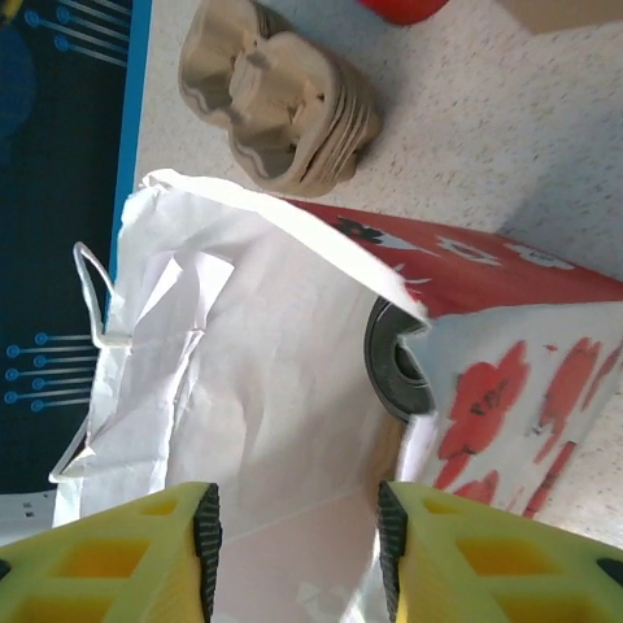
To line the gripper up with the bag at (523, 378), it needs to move 0.070 m to the right.
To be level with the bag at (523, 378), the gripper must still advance 0.064 m.
